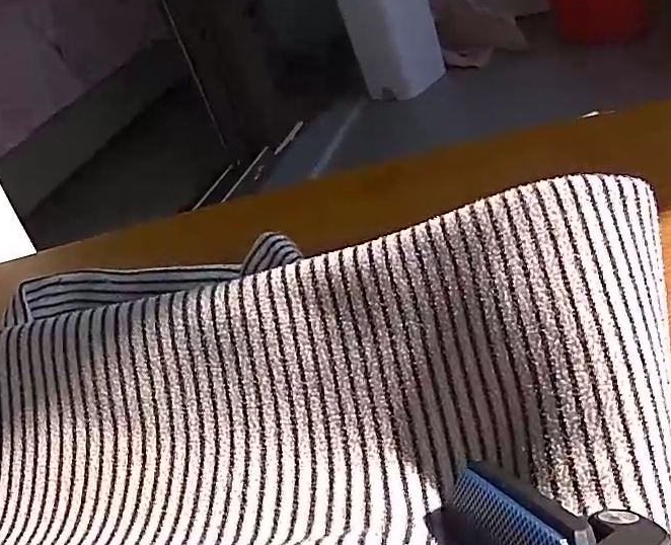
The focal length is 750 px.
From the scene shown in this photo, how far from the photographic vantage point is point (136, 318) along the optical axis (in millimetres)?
169

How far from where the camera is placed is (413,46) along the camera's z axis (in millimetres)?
1797

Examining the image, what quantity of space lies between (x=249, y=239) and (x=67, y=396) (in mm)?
156

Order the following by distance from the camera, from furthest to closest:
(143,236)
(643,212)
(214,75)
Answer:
(214,75), (143,236), (643,212)

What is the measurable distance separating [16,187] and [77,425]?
5.621 feet

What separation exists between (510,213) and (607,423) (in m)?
0.05

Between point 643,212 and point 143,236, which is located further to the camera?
point 143,236

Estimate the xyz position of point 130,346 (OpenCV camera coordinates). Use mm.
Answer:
(-46, 17, 166)

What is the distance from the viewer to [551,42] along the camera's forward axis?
1907mm

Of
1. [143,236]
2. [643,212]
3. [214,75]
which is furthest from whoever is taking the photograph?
[214,75]

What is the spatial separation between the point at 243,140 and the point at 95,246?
1.31m

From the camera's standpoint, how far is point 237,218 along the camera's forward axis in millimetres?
335

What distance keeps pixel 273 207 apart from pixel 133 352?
172mm

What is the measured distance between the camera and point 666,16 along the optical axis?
1.81 m

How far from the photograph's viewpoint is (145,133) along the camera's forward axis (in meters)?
2.03

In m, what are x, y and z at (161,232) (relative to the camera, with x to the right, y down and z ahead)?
(-0.080, -0.019, 0.344)

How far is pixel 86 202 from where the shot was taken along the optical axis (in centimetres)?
175.9

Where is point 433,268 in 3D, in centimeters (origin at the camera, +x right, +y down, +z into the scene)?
(2.2, -0.1, 16.6)

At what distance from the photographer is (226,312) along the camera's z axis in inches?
6.52

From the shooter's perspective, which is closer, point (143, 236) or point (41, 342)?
point (41, 342)

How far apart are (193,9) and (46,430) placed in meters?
1.46

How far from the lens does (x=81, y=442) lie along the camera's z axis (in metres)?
0.16
